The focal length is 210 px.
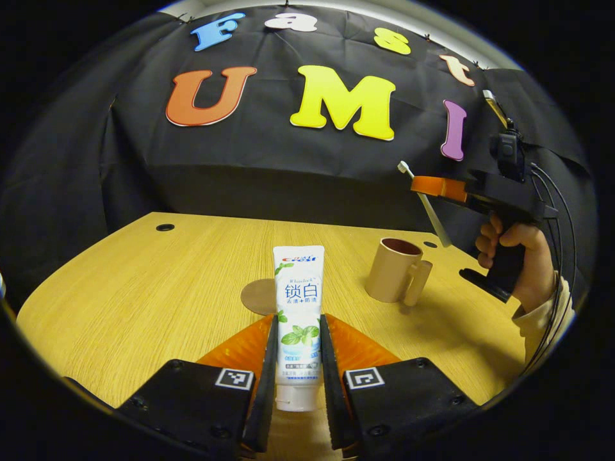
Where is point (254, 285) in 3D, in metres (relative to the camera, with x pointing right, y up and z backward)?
(-0.081, -0.095, -0.292)

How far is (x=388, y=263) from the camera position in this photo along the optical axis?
27.3cm

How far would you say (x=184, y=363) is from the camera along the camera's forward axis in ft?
0.195

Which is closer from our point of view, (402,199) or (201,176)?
(201,176)

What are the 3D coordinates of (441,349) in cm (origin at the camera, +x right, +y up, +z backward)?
(18.3, -17.8, -18.5)

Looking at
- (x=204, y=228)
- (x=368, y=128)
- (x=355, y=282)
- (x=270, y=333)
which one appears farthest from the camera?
(x=368, y=128)

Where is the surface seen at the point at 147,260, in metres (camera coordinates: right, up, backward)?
(-0.299, -0.061, -0.292)

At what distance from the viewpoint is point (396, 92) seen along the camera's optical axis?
536mm

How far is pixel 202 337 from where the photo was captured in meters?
0.178

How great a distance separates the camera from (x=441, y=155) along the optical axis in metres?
0.613

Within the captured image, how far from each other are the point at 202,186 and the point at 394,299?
591 millimetres

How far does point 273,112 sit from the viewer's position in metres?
0.516

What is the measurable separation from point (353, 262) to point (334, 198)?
294 millimetres

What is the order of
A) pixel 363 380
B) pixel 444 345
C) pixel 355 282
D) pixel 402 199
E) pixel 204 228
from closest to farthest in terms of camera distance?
1. pixel 363 380
2. pixel 444 345
3. pixel 355 282
4. pixel 204 228
5. pixel 402 199

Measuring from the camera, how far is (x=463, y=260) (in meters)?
0.507

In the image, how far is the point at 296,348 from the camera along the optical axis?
0.349 ft

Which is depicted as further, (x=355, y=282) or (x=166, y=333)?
(x=355, y=282)

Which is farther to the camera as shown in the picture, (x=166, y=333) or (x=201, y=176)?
(x=201, y=176)

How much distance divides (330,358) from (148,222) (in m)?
0.601

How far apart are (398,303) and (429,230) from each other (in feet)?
1.944

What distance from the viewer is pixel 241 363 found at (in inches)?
3.00

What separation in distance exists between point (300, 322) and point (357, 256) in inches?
13.74

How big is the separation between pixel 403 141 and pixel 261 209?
1.848ft
